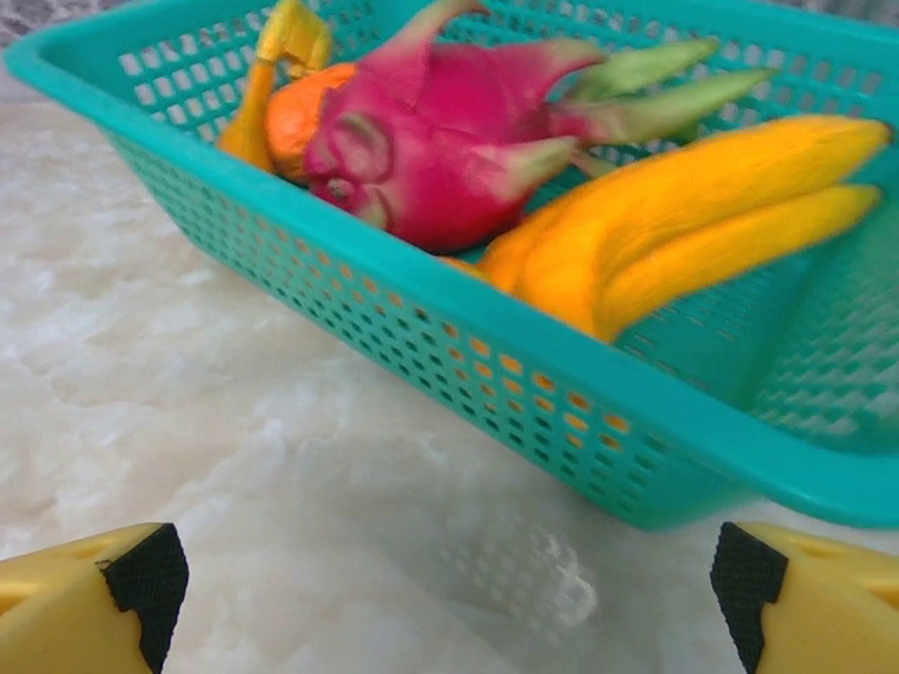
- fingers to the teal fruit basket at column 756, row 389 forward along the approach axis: 129 millimeters
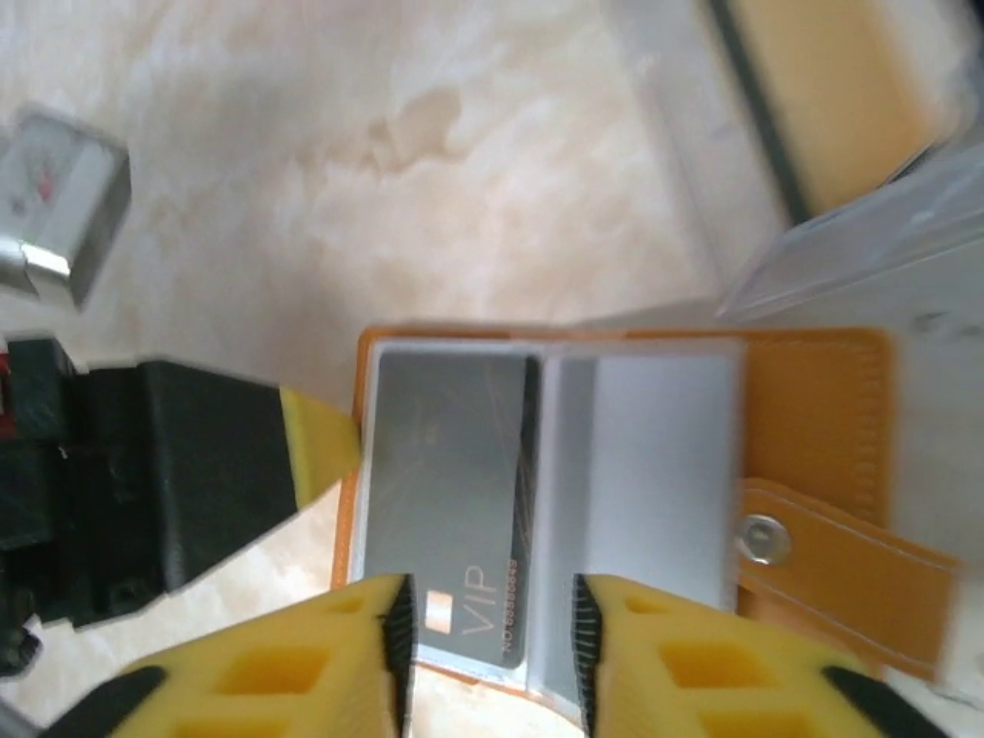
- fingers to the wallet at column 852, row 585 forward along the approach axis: 19 millimeters
